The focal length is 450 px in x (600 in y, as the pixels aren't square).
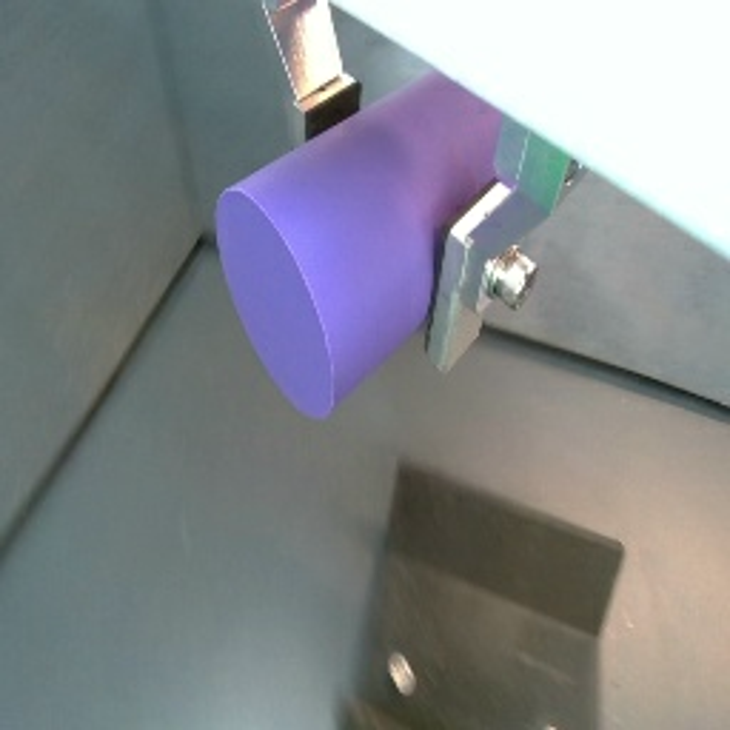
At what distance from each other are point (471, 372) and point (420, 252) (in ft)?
0.69

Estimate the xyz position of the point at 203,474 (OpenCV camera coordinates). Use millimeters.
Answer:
(-96, 51, 282)

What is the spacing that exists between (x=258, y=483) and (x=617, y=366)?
258 mm

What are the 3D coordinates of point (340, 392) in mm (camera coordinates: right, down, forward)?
(-4, 5, 124)

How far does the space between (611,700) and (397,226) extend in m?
0.22

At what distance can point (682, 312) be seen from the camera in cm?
30.7

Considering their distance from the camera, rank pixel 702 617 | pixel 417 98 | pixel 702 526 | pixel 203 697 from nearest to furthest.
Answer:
1. pixel 417 98
2. pixel 203 697
3. pixel 702 617
4. pixel 702 526

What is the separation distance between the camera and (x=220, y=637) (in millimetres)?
237

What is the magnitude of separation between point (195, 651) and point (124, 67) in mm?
324

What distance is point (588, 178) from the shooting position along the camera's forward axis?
1.027 feet

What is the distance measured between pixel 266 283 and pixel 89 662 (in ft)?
0.67

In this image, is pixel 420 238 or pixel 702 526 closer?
pixel 420 238

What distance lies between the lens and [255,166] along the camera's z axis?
1.185 ft

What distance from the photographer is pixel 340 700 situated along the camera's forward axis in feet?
0.74

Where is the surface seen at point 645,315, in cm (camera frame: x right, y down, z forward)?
(20.4, -2.8, 31.2)

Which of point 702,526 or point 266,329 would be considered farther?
point 702,526

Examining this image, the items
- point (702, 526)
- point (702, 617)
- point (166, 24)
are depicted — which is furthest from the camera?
point (166, 24)

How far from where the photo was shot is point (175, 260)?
355 millimetres

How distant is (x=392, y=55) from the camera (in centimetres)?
33.4

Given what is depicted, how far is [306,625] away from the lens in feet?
0.79

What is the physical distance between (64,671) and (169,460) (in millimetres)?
98

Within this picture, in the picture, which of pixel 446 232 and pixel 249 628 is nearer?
pixel 446 232

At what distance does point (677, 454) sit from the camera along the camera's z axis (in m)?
0.30
